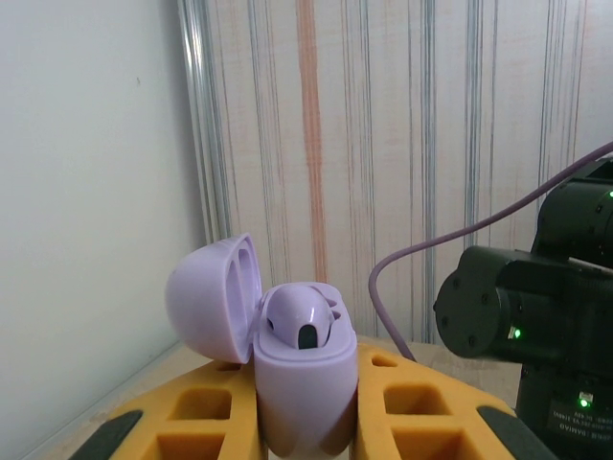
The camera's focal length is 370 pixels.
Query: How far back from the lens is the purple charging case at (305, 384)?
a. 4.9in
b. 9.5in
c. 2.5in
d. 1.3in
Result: c. 2.5in
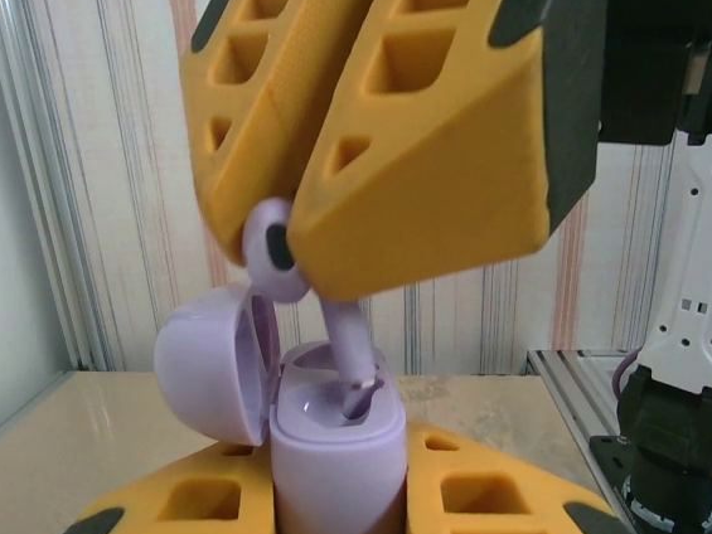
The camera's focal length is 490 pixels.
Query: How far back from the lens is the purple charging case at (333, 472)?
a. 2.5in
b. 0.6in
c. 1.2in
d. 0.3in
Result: a. 2.5in
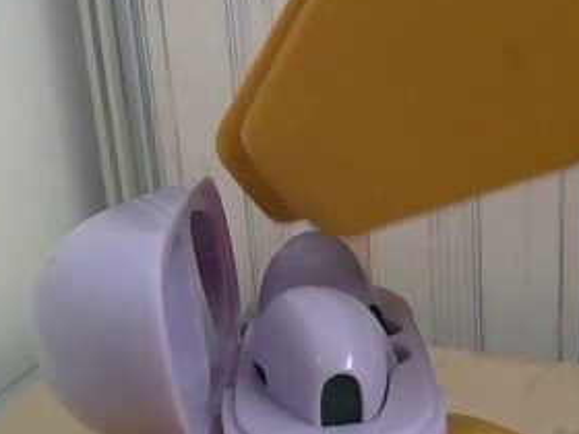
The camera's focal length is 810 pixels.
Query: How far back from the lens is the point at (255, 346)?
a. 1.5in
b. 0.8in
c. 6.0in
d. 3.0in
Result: d. 3.0in
